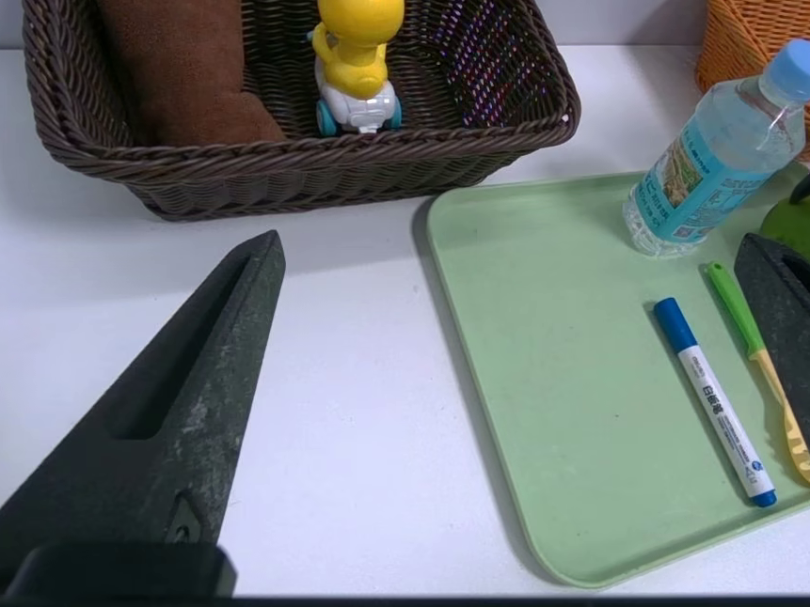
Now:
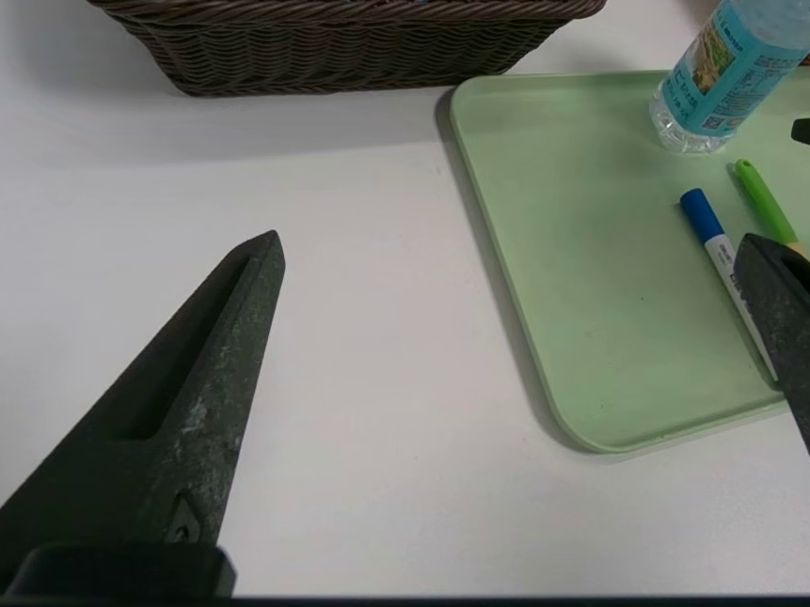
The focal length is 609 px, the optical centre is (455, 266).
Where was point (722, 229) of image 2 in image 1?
[694, 340]
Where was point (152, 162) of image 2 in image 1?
[130, 294]
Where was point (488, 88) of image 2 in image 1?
[465, 199]
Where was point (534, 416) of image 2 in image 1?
[512, 549]
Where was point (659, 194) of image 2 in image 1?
[634, 301]
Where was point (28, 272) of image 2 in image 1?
[3, 421]
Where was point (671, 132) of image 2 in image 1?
[644, 237]
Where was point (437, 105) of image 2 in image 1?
[414, 218]
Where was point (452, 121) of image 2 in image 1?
[429, 236]
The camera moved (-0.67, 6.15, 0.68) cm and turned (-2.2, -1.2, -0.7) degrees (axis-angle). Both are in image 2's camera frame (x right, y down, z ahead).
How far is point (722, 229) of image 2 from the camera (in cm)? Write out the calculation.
Same point in image 1: (694, 340)
Lens distortion: small
Corrected for the turn = (694, 340) rotated by (2.2, 1.2, 0.7) degrees = (707, 320)
Disparity in y = 320 - 229 = 91 px
Pixels from centre = 320 - 266 = 54 px
Depth = (focal length * move down - pixels from centre * move ahead) / disparity = (609 * 6.15 - 54 * 0.68) / 91 = (3745.35 - 36.72) / 91 = 3708.63 / 91 = 40.8 cm
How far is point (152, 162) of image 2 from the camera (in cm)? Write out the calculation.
Same point in image 1: (130, 294)
Lens distortion: small
Corrected for the turn = (130, 294) rotated by (2.2, 1.2, 0.7) degrees = (146, 267)
Disparity in y = 267 - 162 = 105 px
Pixels from centre = 267 - 266 = 1 px
Depth = (focal length * move down - pixels from centre * move ahead) / disparity = (609 * 6.15 - 1 * 0.68) / 105 = (3745.35 - 0.68) / 105 = 3744.67 / 105 = 35.7 cm
